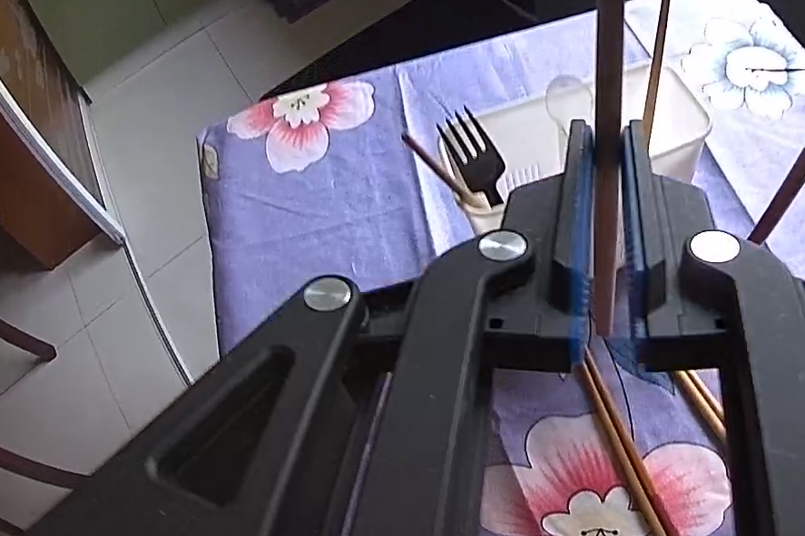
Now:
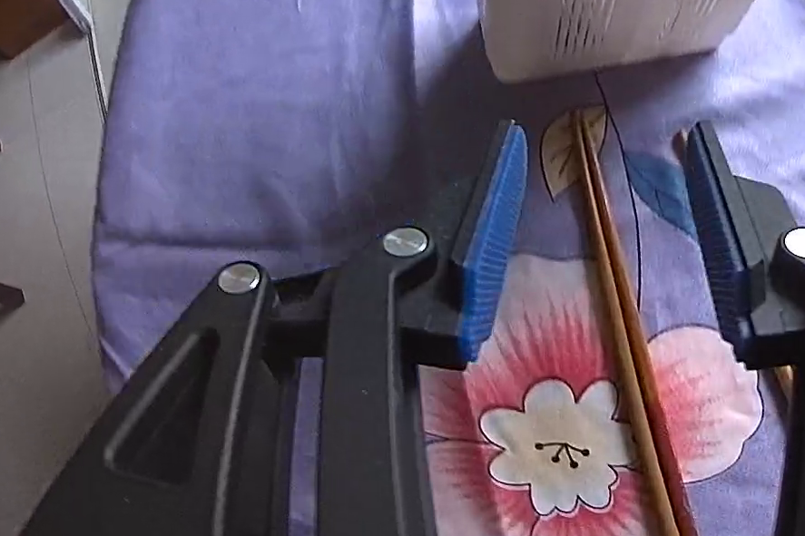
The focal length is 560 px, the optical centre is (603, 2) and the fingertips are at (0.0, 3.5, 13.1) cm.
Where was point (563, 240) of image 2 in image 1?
[574, 405]
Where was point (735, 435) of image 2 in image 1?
[716, 508]
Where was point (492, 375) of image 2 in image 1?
[544, 494]
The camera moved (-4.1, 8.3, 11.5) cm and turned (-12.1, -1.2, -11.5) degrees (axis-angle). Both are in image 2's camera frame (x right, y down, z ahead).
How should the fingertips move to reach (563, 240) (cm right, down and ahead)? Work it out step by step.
Match in image 1: (574, 405)
Lens distortion: too large to triangulate
Depth ~ 23.4 cm
Right of the camera ~ -1.8 cm
Down from the camera ~ 10.7 cm
Offset = (right, down, depth) - fingertips = (-1.8, 10.7, 23.4) - (0.0, 3.5, 13.1) = (-1.8, 7.2, 10.3) cm
Between the fingers? no
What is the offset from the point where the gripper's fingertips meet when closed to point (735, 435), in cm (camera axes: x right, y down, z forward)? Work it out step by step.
Match in image 1: (716, 508)
Lens distortion: too large to triangulate
Depth ~ 18.6 cm
Right of the camera ~ 5.8 cm
Down from the camera ~ 19.1 cm
Offset = (right, down, depth) - fingertips = (5.8, 19.1, 18.6) - (0.0, 3.5, 13.1) = (5.8, 15.6, 5.5) cm
Between the fingers? no
